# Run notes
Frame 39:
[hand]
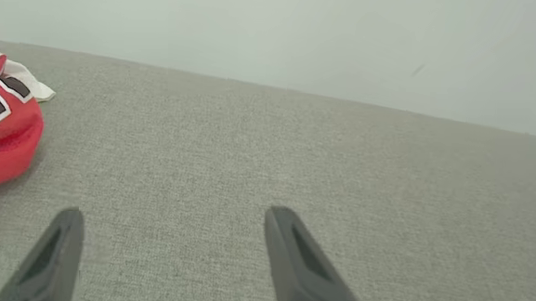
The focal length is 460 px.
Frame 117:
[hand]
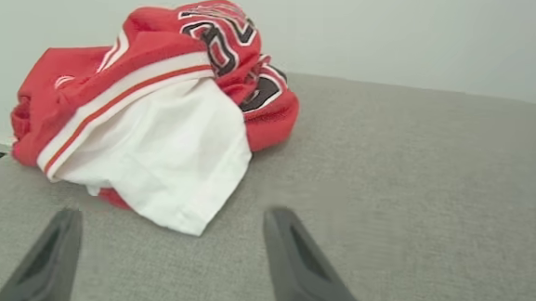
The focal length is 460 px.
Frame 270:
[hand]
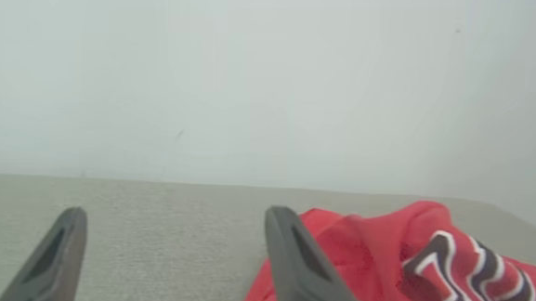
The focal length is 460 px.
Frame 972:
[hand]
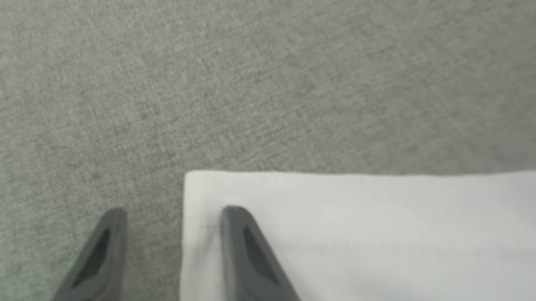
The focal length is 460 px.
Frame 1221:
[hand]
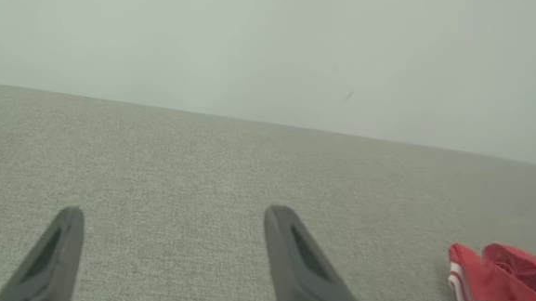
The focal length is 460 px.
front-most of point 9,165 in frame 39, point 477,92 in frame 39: point 9,165 in frame 39
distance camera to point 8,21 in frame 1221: 0.568 m
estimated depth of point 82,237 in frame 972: 0.092 m
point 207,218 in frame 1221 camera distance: 0.301 m
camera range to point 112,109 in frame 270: 0.543 m
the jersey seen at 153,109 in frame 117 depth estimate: 0.278 m
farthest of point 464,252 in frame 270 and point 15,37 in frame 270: point 15,37 in frame 270
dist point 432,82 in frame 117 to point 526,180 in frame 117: 0.391 m
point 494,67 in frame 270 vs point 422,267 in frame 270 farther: point 494,67 in frame 270
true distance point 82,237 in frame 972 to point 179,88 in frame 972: 0.045 m
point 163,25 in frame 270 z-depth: 0.536 m
